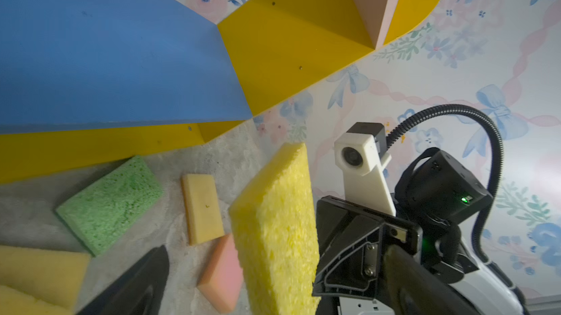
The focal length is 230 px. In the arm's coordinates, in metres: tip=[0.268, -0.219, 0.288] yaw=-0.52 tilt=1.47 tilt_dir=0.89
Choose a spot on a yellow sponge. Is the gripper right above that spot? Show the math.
Yellow sponge: at (273, 209)
Where the gripper would land: (265, 263)
Offset right in the picture: about -0.007 m (measured parallel to the ground, though from here the point appears right of the landing spot)
Offset up in the picture: about 0.018 m
Picture right, in the arm's axes = (cos(yaw), sin(yaw)) = (cos(-0.52), sin(-0.52)) = (0.868, -0.497)
Picture up, in the arm's axes = (-sin(yaw), cos(yaw)) = (0.497, 0.868)
Move = offset right * picture right + offset up * picture up = -0.007 * (0.868, -0.497) + 0.018 * (0.497, 0.868) = (0.003, 0.019) m
Target = tip + move = (0.268, -0.219) + (0.003, 0.019) = (0.271, -0.200) m
Distance to move = sqrt(0.003^2 + 0.019^2) = 0.019 m
Lined up (within 0.02 m)? 0.019 < 0.02, so yes
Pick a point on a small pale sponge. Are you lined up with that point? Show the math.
Small pale sponge: at (205, 228)
Where the gripper would land: (265, 263)
Offset right in the picture: about 0.174 m (measured parallel to the ground, though from here the point appears left of the landing spot)
Offset up in the picture: about 0.179 m
Picture right, in the arm's axes = (cos(yaw), sin(yaw)) = (cos(-0.52), sin(-0.52)) = (0.868, -0.497)
Picture up, in the arm's axes = (-sin(yaw), cos(yaw)) = (0.497, 0.868)
Move = offset right * picture right + offset up * picture up = 0.174 * (0.868, -0.497) + 0.179 * (0.497, 0.868) = (0.240, 0.069) m
Target = tip + move = (0.268, -0.219) + (0.240, 0.069) = (0.508, -0.150) m
Distance to move = sqrt(0.240^2 + 0.069^2) = 0.250 m
Lined up (within 0.02 m)? 0.250 >= 0.02, so no
